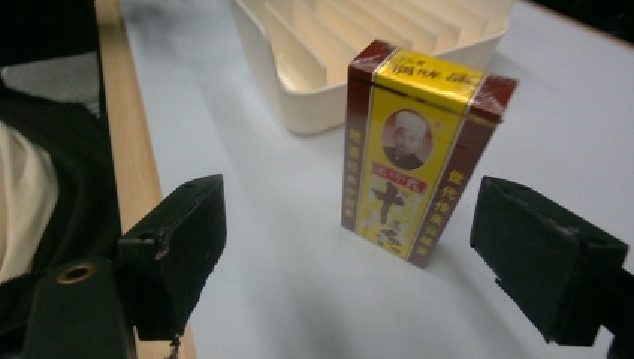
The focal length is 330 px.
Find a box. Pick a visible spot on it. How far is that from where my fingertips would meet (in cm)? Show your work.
Where the fingertips would meet: pixel (342, 198), depth ≈ 11.2 cm
Box: pixel (428, 103), depth ≈ 11.9 cm
Forward = object depth - fingertip depth = 11.9 - 11.2 = 0.7 cm
Right of the fingertips ≈ 3.2 cm
Down from the fingertips ≈ -3.4 cm
Straight-line distance = sqrt(forward^2 + right^2 + down^2) = sqrt(0.7^2 + 3.2^2 + (-3.4)^2) = 4.7 cm
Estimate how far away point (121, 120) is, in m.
0.317
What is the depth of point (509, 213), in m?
0.081
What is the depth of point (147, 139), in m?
0.293
